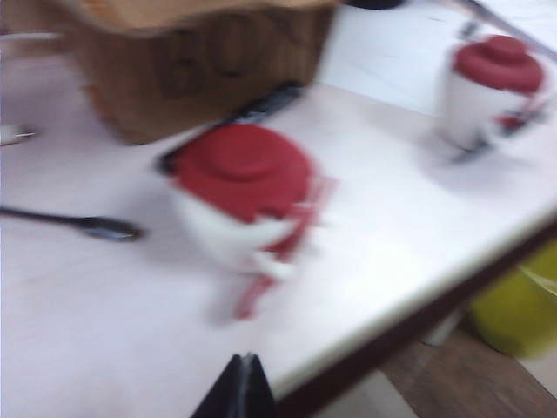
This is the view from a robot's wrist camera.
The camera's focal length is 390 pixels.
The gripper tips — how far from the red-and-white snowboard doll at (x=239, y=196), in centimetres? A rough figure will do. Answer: 8 cm.
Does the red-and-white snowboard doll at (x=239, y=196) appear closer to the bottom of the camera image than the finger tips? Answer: No.
